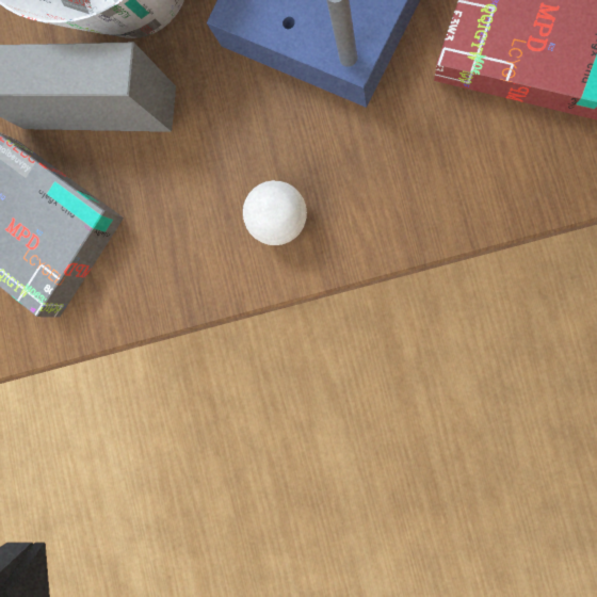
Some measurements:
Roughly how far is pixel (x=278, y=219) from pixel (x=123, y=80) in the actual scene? 4.8 inches.
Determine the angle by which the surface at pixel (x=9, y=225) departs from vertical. 90°.
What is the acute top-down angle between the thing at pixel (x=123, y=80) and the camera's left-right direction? 5°.
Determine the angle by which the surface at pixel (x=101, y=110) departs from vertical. 0°.
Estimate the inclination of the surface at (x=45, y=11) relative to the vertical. 24°.
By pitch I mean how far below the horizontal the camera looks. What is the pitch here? 79°.
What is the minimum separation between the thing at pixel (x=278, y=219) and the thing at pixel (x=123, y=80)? 3.3 inches.
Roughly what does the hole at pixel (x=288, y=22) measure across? 0.3 inches.
